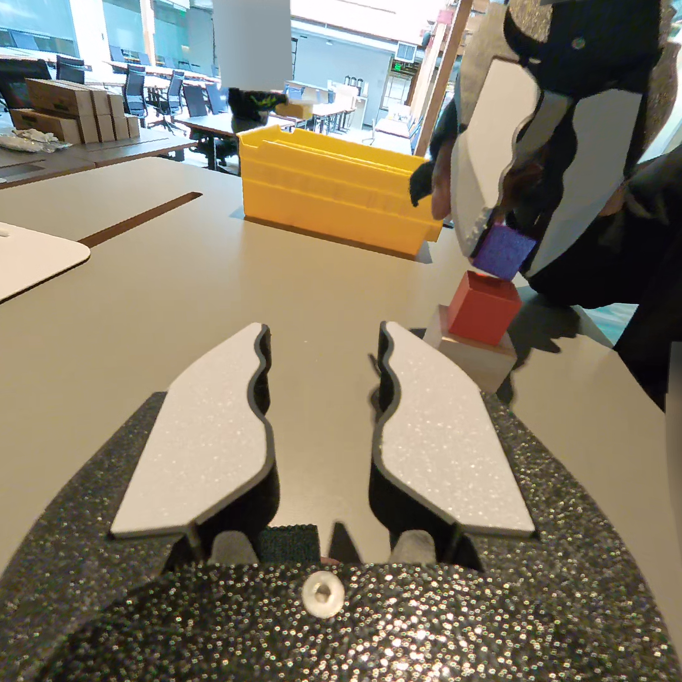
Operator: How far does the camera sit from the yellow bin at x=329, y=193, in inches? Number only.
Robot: 19.1
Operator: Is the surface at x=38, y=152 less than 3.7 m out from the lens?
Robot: yes
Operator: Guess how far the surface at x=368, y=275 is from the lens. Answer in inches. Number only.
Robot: 17.3
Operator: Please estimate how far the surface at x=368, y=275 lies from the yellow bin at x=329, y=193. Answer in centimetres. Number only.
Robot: 13.7
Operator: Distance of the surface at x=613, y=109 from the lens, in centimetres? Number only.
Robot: 16.6
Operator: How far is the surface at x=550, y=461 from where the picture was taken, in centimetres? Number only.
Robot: 7.7
